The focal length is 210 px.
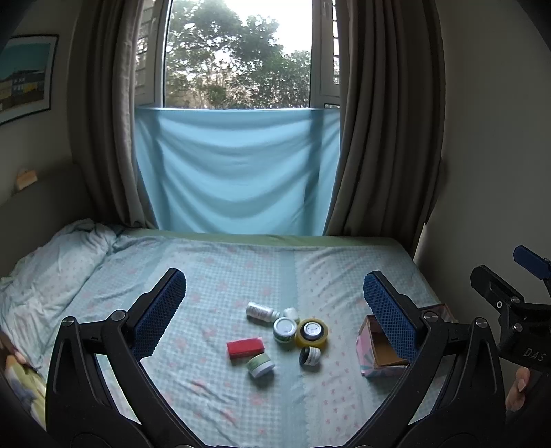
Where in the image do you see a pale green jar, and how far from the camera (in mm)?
[260, 364], 432 mm

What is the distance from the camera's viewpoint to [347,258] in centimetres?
90.5

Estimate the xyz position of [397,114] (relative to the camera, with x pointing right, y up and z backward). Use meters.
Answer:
(0.576, 0.458, -0.807)

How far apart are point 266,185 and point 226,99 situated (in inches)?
21.40

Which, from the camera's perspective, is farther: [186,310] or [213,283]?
[213,283]

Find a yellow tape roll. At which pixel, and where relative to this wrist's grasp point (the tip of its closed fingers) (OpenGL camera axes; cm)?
(323, 339), offset (14.2, -34.0, -39.8)

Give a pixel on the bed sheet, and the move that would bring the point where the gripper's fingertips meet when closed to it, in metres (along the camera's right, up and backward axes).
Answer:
(276, 269), offset (0.003, -0.202, -0.718)

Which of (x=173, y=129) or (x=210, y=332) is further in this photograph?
(x=173, y=129)

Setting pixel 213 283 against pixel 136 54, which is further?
pixel 136 54

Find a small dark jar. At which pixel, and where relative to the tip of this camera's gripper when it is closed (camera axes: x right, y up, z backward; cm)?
(310, 356), offset (9.5, -35.6, -34.0)

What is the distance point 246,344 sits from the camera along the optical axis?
507 mm

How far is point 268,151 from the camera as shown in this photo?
43.84 inches

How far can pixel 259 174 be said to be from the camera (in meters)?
1.167

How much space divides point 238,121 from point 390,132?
2.538 ft

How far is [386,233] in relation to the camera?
1106 mm

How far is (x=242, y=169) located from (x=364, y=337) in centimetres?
99.6

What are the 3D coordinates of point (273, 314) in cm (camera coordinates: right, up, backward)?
(-0.7, -32.5, -61.4)

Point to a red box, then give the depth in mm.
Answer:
[245, 347], 497 mm

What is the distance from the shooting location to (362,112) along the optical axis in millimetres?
809

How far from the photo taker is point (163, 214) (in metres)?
1.282

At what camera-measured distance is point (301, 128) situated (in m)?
1.062

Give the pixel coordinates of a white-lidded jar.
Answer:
(285, 329)

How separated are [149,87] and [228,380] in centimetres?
145.0
